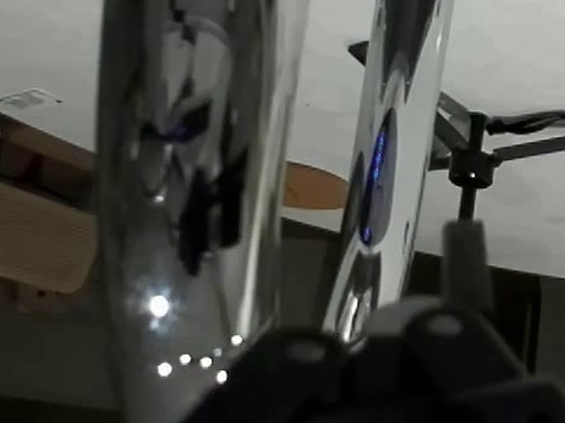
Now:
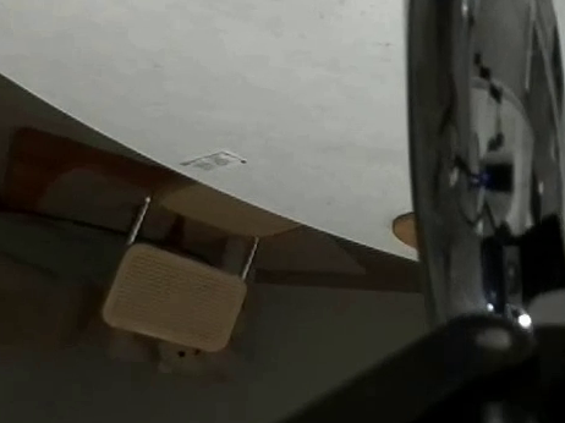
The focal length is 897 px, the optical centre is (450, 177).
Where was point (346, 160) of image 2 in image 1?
hidden
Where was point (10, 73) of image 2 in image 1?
out of view
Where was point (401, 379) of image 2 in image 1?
on the gripper
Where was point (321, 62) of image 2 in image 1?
hidden
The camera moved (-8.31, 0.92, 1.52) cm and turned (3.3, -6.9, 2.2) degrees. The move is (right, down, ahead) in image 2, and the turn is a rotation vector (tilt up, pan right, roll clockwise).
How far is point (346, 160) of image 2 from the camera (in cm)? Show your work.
Match in image 1: hidden, so can't triangulate
Estimated depth ≈ 110.5 cm
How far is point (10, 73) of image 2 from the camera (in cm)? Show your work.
Match in image 1: out of view, so can't triangulate
Estimated depth ≈ 98.3 cm
